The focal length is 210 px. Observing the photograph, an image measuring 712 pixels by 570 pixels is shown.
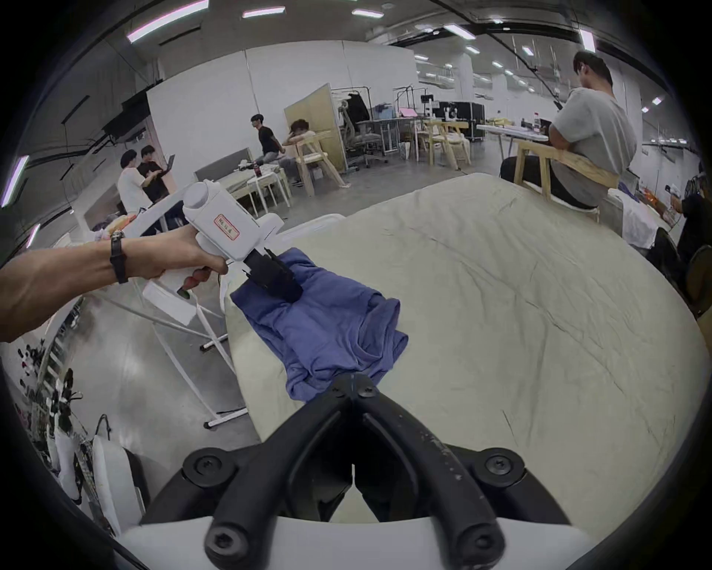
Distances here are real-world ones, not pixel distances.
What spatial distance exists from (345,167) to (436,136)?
1407 millimetres

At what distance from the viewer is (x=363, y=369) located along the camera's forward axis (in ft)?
0.833

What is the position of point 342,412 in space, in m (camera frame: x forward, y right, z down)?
(0.077, -0.006, 0.053)

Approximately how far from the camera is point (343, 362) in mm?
249

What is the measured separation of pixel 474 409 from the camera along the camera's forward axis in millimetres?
198

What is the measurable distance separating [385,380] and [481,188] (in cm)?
76.0

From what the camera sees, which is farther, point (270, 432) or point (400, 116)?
point (400, 116)

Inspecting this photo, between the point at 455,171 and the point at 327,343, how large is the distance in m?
2.971

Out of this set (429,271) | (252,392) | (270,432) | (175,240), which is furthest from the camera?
(429,271)

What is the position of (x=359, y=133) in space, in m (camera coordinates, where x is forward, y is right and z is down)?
(2.769, 0.052, -2.394)

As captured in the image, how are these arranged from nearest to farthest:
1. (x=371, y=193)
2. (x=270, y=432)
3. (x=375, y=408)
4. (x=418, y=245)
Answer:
(x=375, y=408) < (x=270, y=432) < (x=418, y=245) < (x=371, y=193)

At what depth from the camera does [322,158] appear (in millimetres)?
2142

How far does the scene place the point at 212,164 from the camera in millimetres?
2905

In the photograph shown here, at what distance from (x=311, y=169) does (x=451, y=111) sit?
4.545 meters

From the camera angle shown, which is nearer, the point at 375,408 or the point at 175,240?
the point at 375,408

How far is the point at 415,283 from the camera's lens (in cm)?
36.4

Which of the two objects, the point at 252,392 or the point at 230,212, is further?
the point at 252,392

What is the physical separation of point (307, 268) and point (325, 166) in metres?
2.411

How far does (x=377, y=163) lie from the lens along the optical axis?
3.076 m

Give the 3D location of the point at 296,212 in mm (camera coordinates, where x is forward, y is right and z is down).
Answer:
(2029, -623, -752)

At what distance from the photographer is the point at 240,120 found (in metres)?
2.736

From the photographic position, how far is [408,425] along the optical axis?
0.213ft

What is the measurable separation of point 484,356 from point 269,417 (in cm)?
30.8
